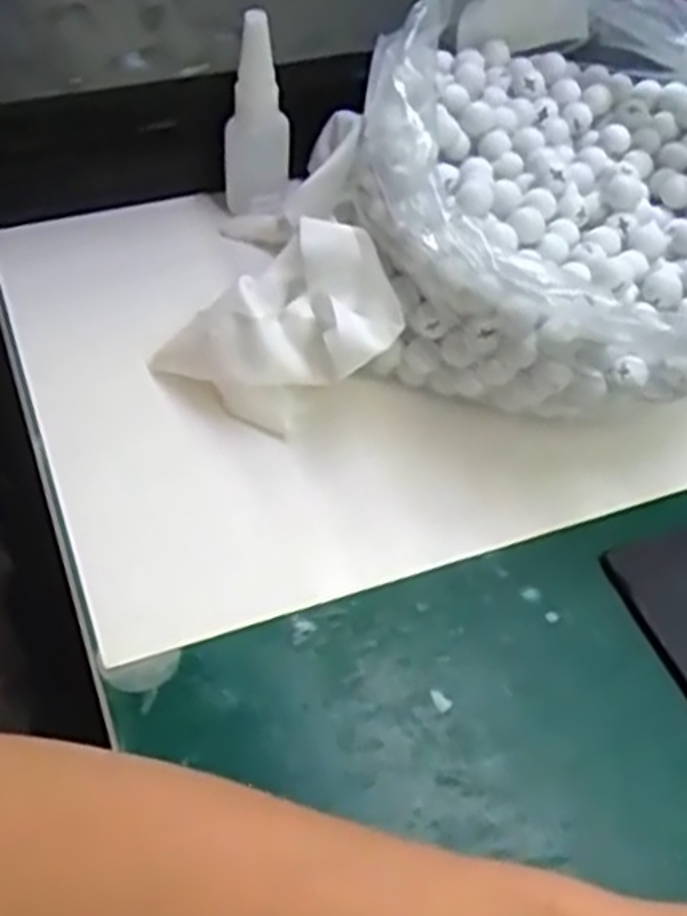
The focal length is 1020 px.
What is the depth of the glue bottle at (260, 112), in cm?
51.3
